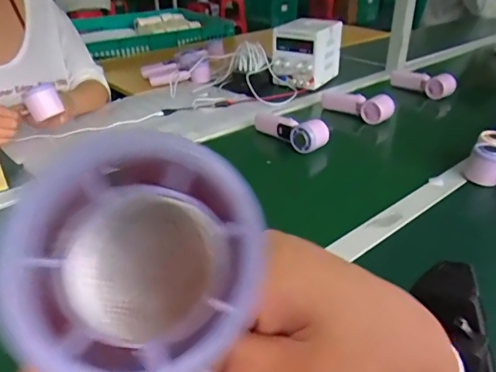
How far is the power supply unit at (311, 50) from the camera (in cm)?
124.2
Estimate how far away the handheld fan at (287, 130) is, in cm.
90.6
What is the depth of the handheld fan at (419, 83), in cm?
118.9
